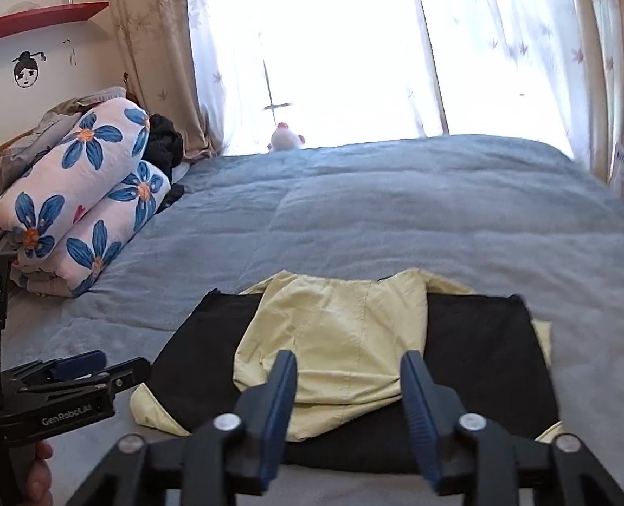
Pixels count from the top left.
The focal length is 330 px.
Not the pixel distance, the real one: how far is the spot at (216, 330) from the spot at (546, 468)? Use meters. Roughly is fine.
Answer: Roughly 0.52 meters in a straight line.
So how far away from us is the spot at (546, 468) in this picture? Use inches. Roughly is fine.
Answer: The camera is 2 inches from the spot at (546, 468).
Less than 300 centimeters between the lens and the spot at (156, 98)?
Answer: Yes
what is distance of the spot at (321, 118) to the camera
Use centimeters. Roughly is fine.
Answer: 145 centimeters from the camera.
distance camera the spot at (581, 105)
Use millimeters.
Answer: Maybe 879 millimeters.
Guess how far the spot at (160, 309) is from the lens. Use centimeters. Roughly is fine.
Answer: It's roughly 64 centimeters from the lens.
